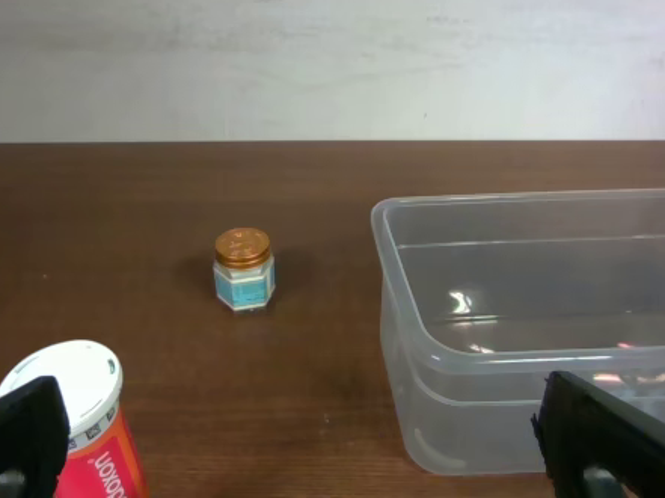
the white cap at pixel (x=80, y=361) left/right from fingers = left 0.07 meters
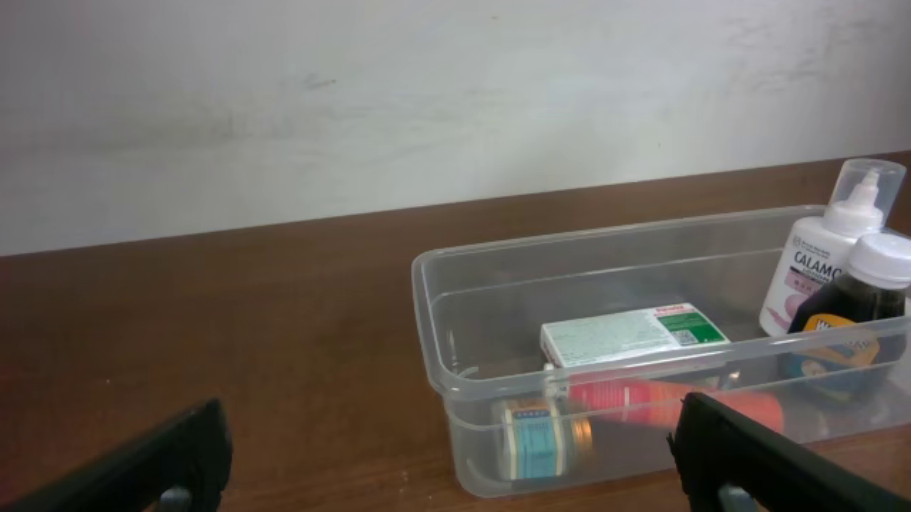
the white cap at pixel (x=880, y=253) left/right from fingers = right 0.24 meters
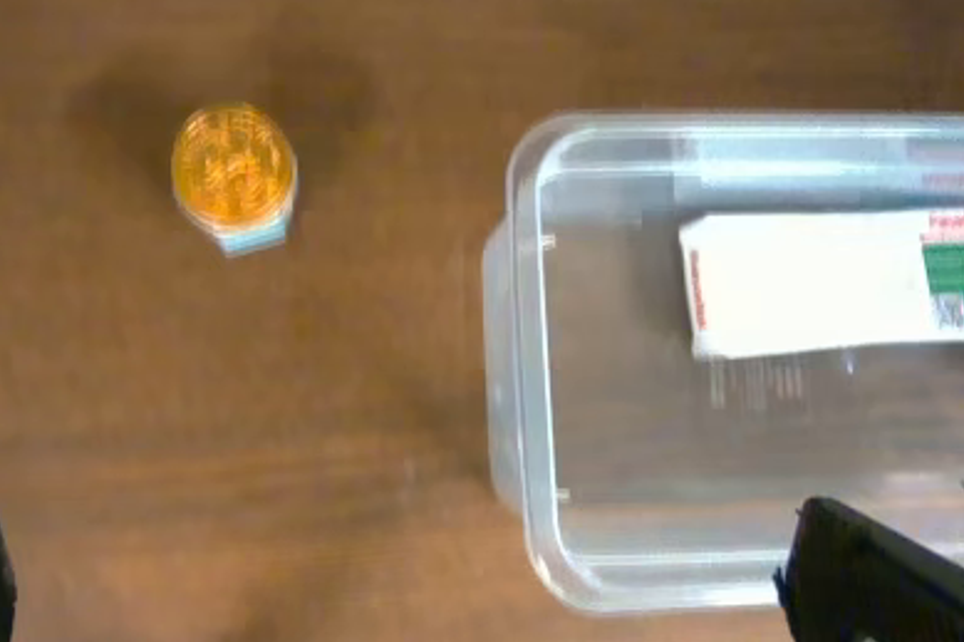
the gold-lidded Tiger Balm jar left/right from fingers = left 0.05 meters
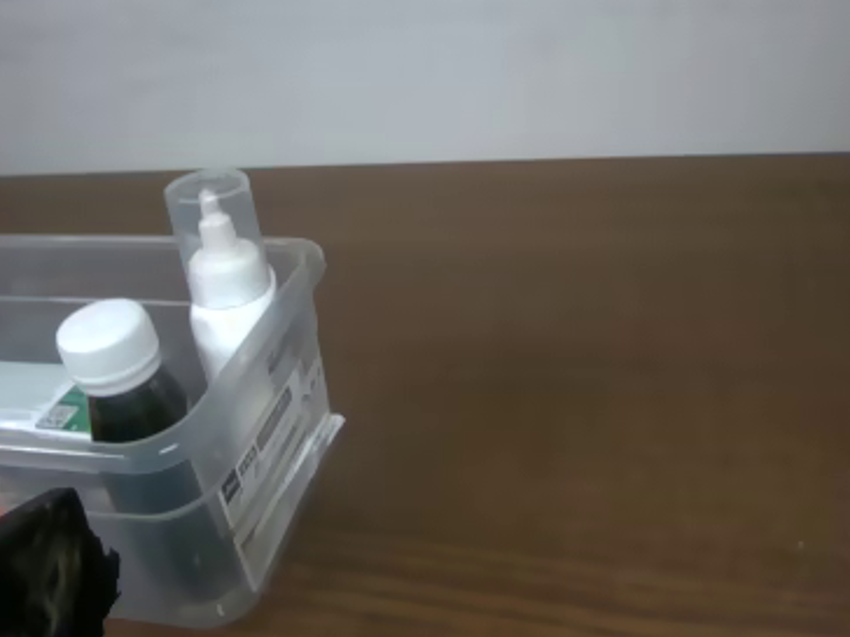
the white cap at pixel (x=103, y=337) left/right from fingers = left 0.12 meters
